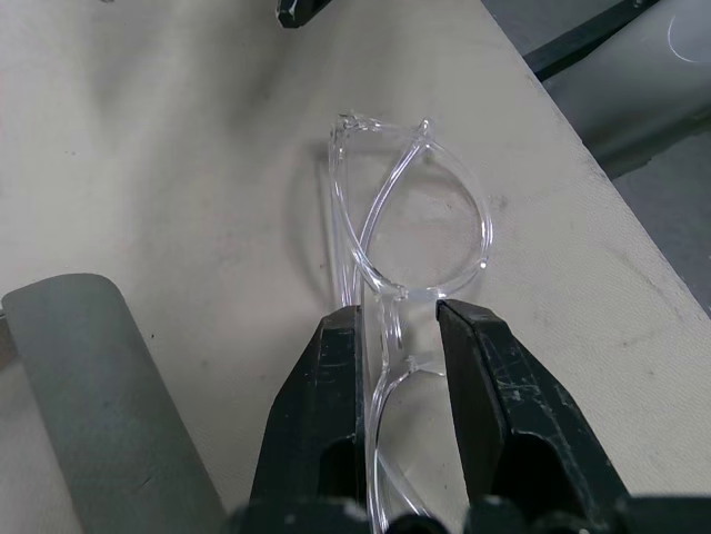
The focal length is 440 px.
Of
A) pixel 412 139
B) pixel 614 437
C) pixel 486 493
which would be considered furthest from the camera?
pixel 412 139

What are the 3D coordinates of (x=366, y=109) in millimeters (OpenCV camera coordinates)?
(4, -51, 134)

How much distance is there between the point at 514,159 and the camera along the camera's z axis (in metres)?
0.128

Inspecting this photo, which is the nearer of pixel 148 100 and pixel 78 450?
pixel 78 450

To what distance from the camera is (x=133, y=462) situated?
0.086 meters

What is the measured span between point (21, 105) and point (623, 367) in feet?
0.653

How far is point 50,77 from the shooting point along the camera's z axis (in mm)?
144

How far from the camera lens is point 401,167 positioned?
5.06 inches

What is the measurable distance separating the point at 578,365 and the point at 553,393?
5.3 cm

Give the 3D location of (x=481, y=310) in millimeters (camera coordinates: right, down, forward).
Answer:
(28, 8, 95)

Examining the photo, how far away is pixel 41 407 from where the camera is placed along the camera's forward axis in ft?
0.292

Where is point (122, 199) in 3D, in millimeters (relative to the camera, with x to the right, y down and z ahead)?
(-70, -22, 131)

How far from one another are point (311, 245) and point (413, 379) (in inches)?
1.83

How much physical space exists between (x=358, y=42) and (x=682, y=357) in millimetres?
131

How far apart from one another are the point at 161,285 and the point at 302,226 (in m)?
0.043

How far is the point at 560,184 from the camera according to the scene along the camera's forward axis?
4.92 inches

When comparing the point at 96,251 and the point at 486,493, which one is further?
the point at 96,251

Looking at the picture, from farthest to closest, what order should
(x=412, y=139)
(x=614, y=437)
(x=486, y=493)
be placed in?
(x=412, y=139) → (x=614, y=437) → (x=486, y=493)

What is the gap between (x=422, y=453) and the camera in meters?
0.108

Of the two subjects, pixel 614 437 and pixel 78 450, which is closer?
pixel 78 450

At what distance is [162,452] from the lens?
3.54 inches

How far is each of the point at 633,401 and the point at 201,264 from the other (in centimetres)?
12.1

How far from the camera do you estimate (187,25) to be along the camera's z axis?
0.482ft
